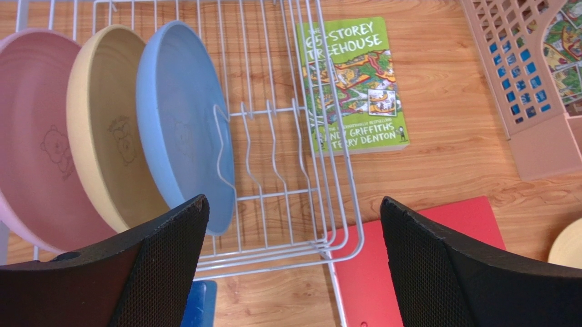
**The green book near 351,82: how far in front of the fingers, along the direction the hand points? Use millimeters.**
Approx. 270 millimeters

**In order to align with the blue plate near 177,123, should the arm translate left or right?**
Left

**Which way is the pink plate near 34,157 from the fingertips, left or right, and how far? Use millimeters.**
Left by 210 millimeters

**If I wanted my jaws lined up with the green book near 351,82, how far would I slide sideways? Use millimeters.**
Right by 77 millimeters

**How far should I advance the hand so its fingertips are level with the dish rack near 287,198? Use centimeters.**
Approx. 13.3 centimeters

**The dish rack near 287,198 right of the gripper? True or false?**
False

